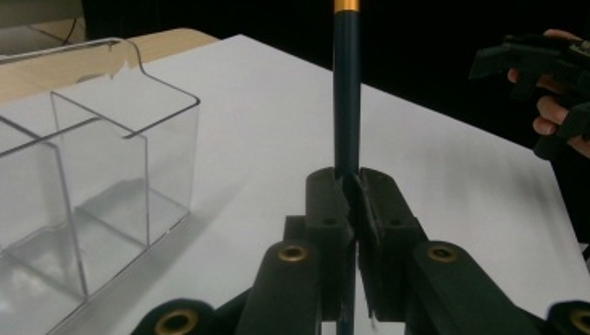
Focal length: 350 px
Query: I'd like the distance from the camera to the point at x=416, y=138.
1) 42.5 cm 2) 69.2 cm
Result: 1) 42.5 cm
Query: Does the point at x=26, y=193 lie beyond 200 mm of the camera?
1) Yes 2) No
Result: 2) No
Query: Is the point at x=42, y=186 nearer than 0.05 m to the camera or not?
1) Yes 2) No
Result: 2) No
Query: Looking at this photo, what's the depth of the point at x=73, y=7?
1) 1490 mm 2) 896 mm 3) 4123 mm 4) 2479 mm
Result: 1) 1490 mm
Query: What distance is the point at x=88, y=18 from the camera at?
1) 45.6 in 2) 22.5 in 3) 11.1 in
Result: 1) 45.6 in
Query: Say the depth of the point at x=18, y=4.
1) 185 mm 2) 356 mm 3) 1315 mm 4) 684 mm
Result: 3) 1315 mm
